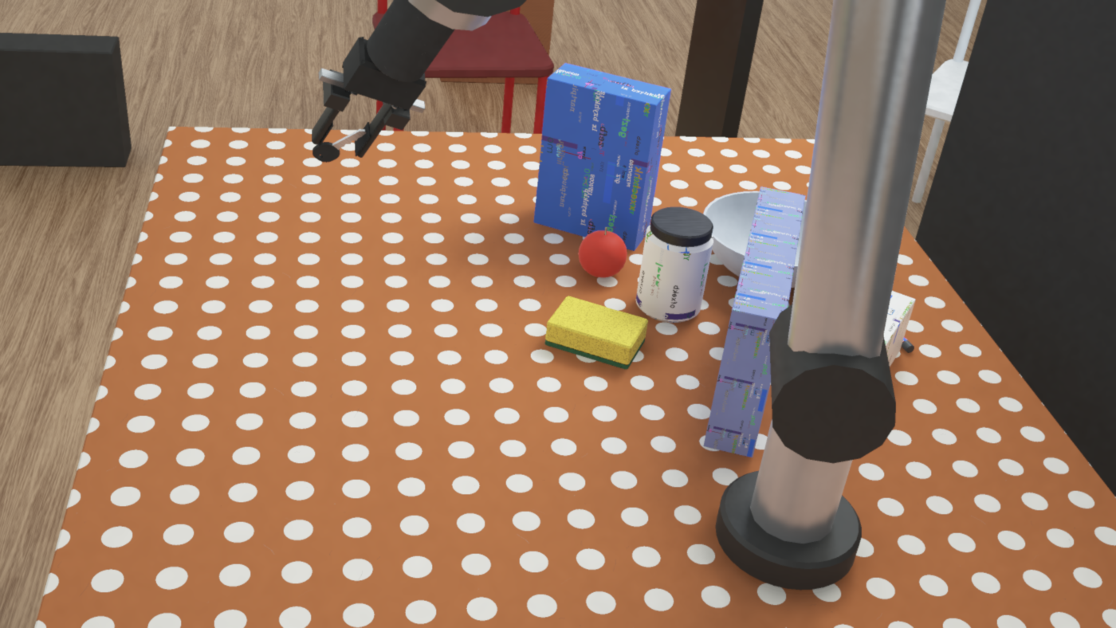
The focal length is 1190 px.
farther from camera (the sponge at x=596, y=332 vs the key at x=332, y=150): sponge
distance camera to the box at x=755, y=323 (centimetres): 115
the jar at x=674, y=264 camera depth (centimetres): 139
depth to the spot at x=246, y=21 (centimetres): 441
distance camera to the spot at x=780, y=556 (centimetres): 107
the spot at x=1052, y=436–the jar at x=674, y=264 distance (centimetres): 46
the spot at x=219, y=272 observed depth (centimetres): 144
